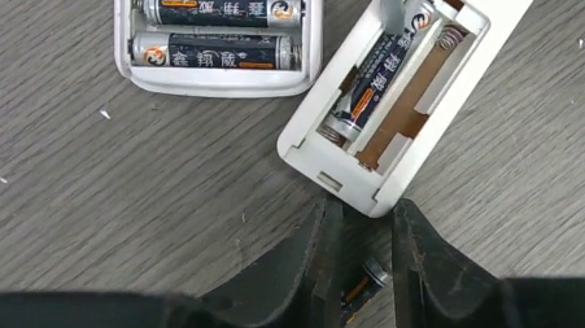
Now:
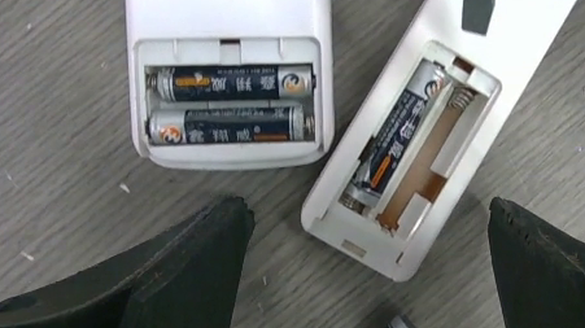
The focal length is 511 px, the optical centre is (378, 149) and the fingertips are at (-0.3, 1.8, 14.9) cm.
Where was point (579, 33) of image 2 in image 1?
out of view
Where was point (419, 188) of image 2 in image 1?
[401, 127]
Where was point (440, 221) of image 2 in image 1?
[419, 159]
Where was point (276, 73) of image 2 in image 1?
out of view
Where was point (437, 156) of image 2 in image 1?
[422, 96]
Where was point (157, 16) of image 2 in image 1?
out of view
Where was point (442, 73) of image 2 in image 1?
[431, 7]
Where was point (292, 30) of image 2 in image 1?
out of view
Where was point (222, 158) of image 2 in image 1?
[205, 84]
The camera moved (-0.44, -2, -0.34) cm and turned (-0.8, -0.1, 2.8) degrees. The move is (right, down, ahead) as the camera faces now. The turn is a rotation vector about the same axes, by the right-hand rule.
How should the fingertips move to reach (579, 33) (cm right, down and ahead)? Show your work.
In image 1: out of view, so can't triangulate
Depth by eye ≈ 15.9 cm
Right of the camera = (x - centre x) × depth / focal length = (579 - 378) × 15.9 / 511 = 6.3 cm
Down from the camera = (y - centre y) × depth / focal length = (33 - 149) × 15.9 / 511 = -3.6 cm
Offset = (right, down, depth) - fingertips = (6.3, -3.6, 15.9) - (-0.3, 1.8, 14.9) = (6.6, -5.4, 1.0) cm
Between the fingers? no
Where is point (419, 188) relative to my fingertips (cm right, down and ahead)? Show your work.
In image 1: (401, 127)
Lens distortion: small
Without the rotation = (401, 127) rotated by (0.8, 0.1, -2.8) degrees = (401, 119)
Shift in y = 119 - 188 = -69 px
Pixels from centre = 119 - 149 = -30 px
Depth = (focal length × move down - pixels from centre × move ahead) / shift = (511 × (-2) - (-30) × (-0.34)) / (-69) = (-1022 - 10.2) / (-69) = -1032.2 / (-69) = 15.0 cm
Right of the camera = (x - centre x) × depth / focal length = (419 - 378) × 15.0 / 511 = 1.2 cm
Down from the camera = (y - centre y) × depth / focal length = (188 - 149) × 15.0 / 511 = 1.1 cm
Offset = (right, down, depth) - fingertips = (1.2, 1.1, 15.0) - (-0.3, 1.8, 14.9) = (1.5, -0.7, 0.1) cm
Between the fingers? yes
